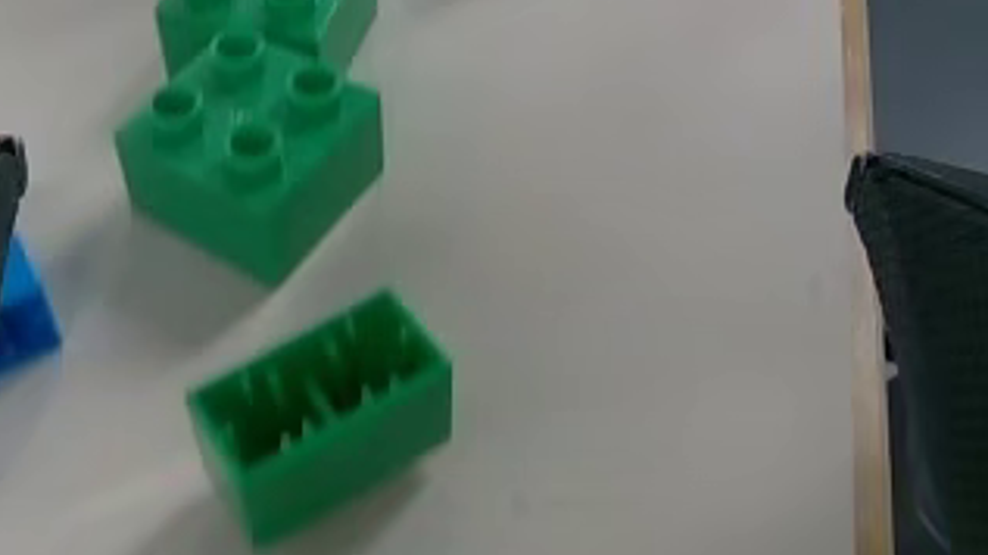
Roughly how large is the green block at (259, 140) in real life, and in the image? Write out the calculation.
Real span: about 3.7 cm
Edge pixels: (176, 233), (326, 66)
Span in the image = sqrt((326 - 176)^2 + (233 - 66)^2) = 224 px
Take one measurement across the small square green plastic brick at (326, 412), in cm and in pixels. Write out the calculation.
Real span: about 2.3 cm
Edge pixels: (290, 344), (367, 490)
Span in the image = sqrt((367 - 290)^2 + (490 - 344)^2) = 165 px
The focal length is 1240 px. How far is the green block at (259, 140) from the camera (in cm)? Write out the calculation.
Distance from the camera = focal length * real span / span in the image = 1240 * 3.7 / 224 = 20.5 cm
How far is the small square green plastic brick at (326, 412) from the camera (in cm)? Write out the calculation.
Distance from the camera = focal length * real span / span in the image = 1240 * 2.3 / 165 = 17.3 cm
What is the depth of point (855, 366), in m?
0.180
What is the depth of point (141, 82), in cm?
23.8
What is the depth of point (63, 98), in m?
0.237
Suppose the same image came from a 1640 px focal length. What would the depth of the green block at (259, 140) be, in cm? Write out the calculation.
Distance from the camera = focal length * real span / span in the image = 1640 * 3.7 / 224 = 27.1 cm
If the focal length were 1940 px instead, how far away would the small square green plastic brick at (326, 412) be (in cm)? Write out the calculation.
Distance from the camera = focal length * real span / span in the image = 1940 * 2.3 / 165 = 27.0 cm
